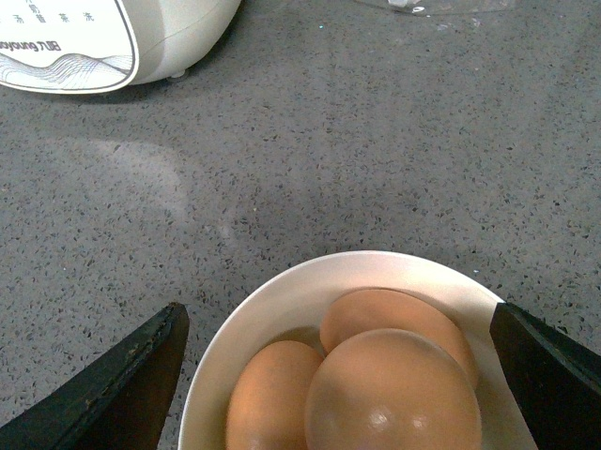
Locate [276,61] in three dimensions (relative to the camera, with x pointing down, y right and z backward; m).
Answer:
(-0.128, -0.019, -0.282)

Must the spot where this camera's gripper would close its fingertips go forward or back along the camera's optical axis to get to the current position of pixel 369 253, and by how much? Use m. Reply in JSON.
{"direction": "forward", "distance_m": 0.033}

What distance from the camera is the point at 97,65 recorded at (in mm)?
231

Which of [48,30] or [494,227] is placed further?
[48,30]

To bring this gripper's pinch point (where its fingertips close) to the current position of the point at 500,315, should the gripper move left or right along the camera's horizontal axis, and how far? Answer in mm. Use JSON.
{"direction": "right", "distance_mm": 43}

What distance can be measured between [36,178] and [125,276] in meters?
0.110

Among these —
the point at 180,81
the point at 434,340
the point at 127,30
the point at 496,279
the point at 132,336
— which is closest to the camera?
the point at 132,336

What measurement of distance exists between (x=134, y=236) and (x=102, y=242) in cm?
1.9

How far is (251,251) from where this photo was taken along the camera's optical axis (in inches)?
7.67

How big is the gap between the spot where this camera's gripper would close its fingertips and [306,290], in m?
0.036

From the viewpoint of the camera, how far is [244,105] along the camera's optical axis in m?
0.258

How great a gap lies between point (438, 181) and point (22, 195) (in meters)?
0.255

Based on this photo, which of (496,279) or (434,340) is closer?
(434,340)

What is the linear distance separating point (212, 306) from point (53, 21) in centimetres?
18.5

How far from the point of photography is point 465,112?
0.764 feet

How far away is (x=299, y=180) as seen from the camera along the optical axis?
217 millimetres

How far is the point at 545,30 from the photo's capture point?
26.9 cm

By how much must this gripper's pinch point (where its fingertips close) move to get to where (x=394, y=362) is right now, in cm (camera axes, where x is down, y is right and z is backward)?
(1.5, 1.9, -0.6)

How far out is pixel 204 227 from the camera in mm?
206

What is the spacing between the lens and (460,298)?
12.7cm

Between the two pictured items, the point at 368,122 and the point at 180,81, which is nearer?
the point at 368,122

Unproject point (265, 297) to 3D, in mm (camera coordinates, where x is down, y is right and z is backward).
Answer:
(24, -13, -131)

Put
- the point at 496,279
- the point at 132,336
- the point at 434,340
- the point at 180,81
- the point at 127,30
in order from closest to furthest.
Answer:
the point at 132,336, the point at 434,340, the point at 496,279, the point at 127,30, the point at 180,81

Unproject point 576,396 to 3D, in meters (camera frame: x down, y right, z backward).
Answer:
(0.032, 0.053, -0.072)

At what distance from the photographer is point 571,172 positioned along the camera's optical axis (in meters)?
0.200

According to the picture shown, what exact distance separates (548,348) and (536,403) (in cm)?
1.4

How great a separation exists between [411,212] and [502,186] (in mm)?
52
